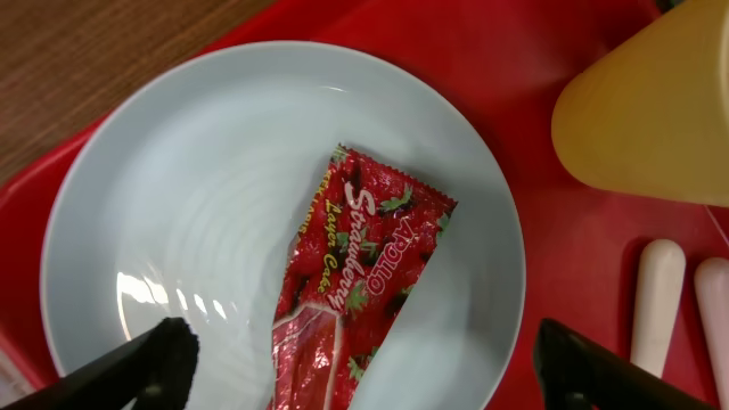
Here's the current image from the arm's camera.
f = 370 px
Q1. In which direction and by how much should the end effector translate sideways to align with the red shiny snack wrapper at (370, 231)? Measure in centimetres. Reply in plain English.
A1. With respect to the gripper tips, the lateral displacement of the red shiny snack wrapper is 0.3 centimeters right.

Q2. How far must the end effector move forward until its tips are level with the red shiny snack wrapper? Measure in centimetres. Reply in plain English.
A2. In the gripper's forward direction, the gap from the tips to the red shiny snack wrapper measures 6.0 centimeters.

